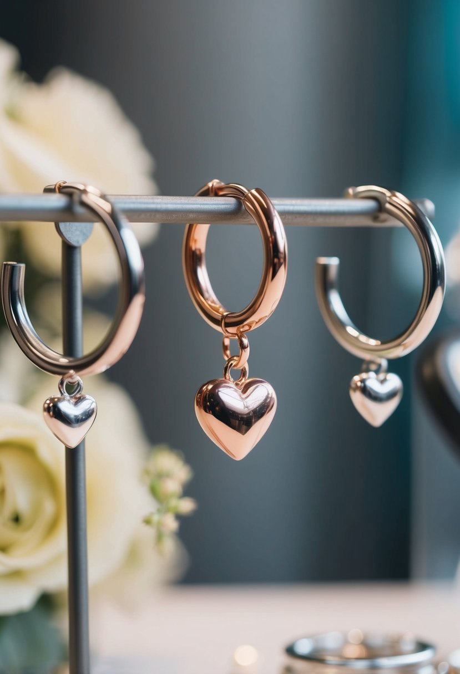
width (the silver hoop earring at <378, 352>) (centimetres)	1.5
the polished heart pendant at <235, 413> distance from viewpoint (centimetres)	13.5
d(the polished heart pendant at <235, 413>, the rose gold hoop earring at <243, 394>) (centimetres)	0.3
